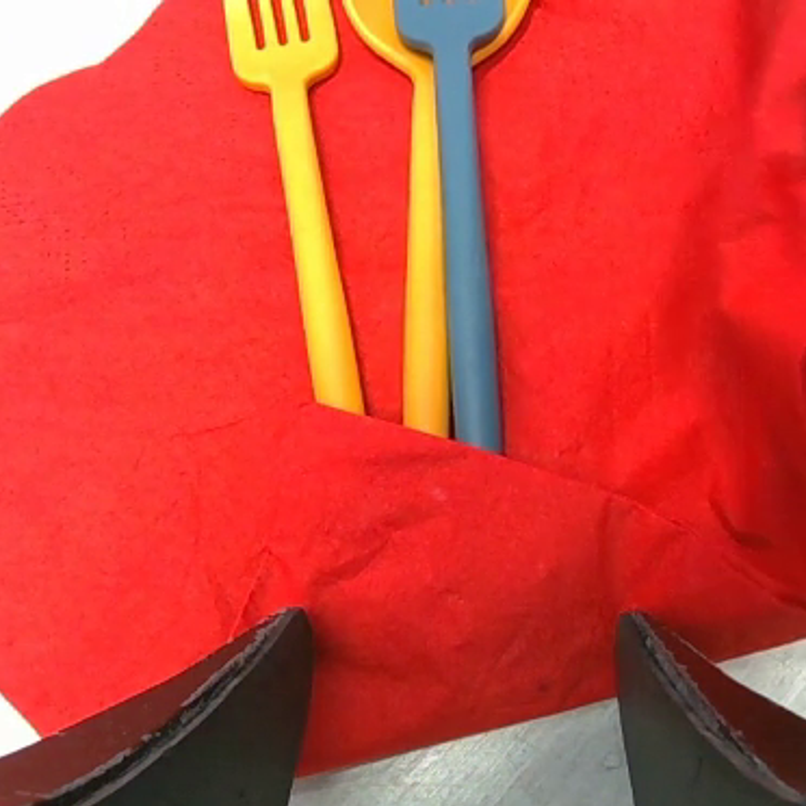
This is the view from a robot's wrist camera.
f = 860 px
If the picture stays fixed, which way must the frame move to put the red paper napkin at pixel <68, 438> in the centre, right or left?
Left.
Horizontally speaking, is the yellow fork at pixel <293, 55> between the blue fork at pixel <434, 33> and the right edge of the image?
No.
